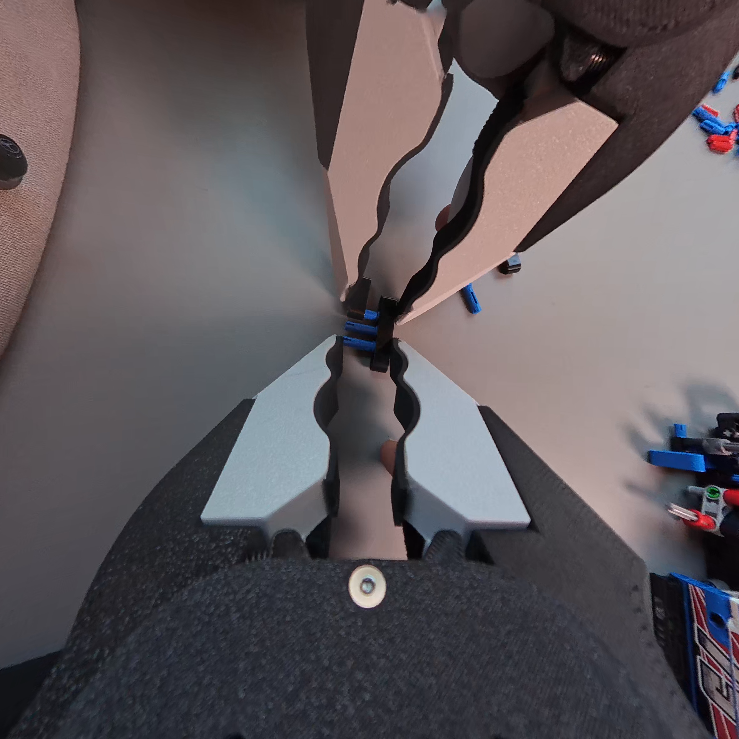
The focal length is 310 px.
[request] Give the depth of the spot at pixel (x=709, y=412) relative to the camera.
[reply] About 18.9cm
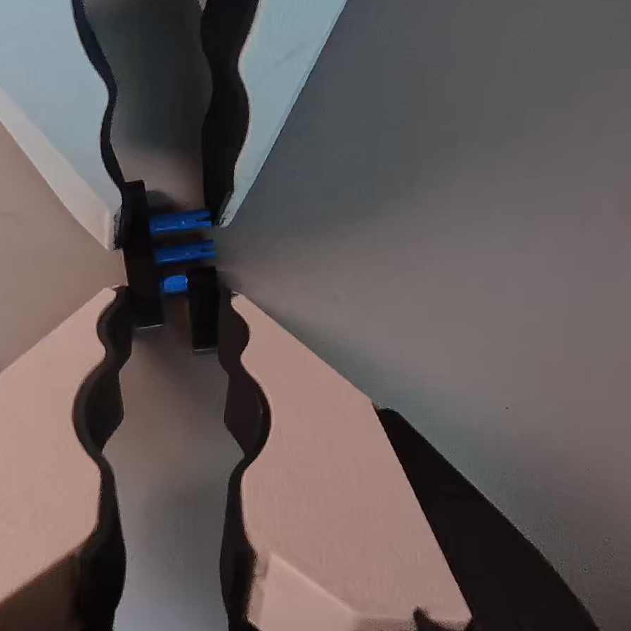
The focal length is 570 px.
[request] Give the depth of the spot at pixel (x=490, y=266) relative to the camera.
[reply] About 17.7cm
